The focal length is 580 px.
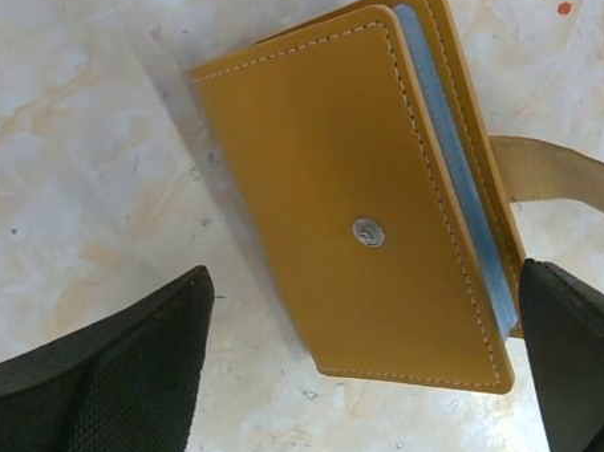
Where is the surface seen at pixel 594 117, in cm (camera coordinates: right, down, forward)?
(12.4, -4.6, 22.8)

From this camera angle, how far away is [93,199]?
0.170m

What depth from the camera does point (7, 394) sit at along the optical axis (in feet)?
0.248

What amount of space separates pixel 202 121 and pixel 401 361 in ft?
0.303

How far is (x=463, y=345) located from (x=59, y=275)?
11.4 centimetres

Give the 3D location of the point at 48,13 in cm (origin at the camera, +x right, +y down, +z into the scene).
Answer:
(-6.6, -5.6, 15.8)

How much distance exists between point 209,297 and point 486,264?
0.069 meters

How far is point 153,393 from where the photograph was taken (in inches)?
4.41

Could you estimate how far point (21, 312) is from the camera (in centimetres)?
16.9

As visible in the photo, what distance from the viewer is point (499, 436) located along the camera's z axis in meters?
0.238

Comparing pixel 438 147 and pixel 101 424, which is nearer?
pixel 101 424

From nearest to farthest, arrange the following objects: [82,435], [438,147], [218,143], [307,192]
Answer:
1. [82,435]
2. [438,147]
3. [307,192]
4. [218,143]

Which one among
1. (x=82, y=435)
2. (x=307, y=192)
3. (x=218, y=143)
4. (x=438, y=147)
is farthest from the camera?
(x=218, y=143)

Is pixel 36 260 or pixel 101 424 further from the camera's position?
pixel 36 260

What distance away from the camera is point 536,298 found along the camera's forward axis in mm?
131

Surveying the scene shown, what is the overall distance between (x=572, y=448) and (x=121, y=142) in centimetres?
13.8

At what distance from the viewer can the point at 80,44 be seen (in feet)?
0.531

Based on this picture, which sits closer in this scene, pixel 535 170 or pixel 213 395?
pixel 535 170

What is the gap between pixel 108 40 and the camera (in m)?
0.164

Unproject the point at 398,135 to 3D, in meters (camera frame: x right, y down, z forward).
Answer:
(0.022, -0.020, 0.126)

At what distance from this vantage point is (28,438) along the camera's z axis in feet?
0.240

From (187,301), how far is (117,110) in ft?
0.221

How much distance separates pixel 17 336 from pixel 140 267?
0.036 m
